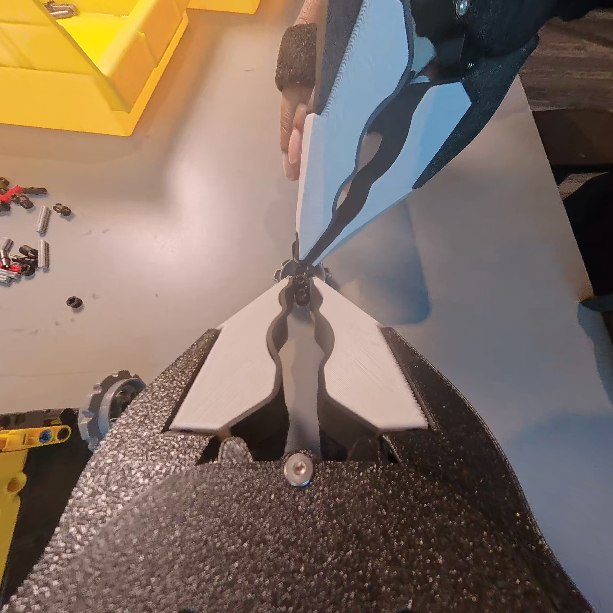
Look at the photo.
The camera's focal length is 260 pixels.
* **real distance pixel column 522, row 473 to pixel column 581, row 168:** 38 cm
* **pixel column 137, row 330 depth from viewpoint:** 17 cm
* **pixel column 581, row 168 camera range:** 31 cm
